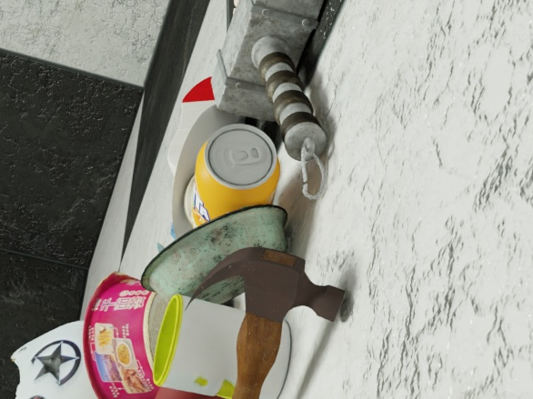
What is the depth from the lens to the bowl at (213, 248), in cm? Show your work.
Edge pixels: (146, 289), (285, 211)
True size across the view ≈ 15.4 cm
Size in pixels = √((285 − 146)² + (289 − 211)²) = 159 px
Focal length ≈ 830 px
Depth = focal length × true size ÷ size in pixels = 830 × 15.4 ÷ 159 = 80.4 cm
